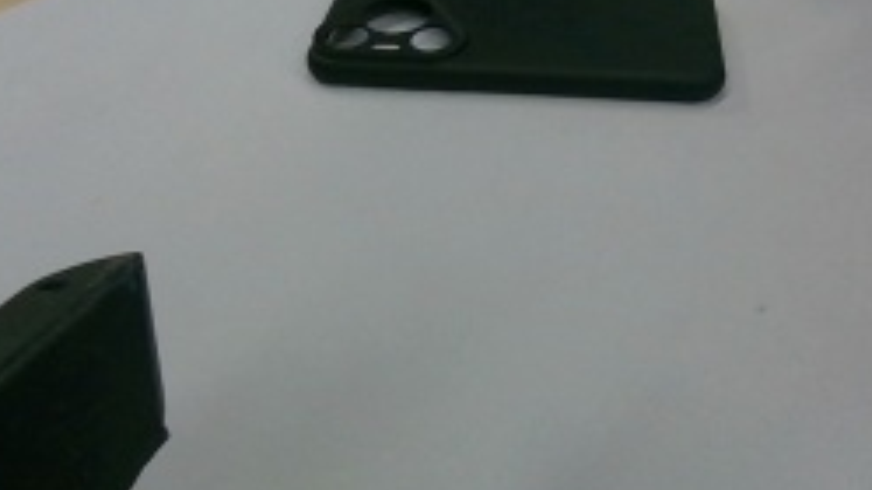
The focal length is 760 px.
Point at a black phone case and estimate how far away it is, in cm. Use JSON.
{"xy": [551, 36], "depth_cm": 30.9}
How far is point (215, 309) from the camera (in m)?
0.231
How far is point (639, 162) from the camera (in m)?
0.270
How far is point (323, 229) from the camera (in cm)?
25.3
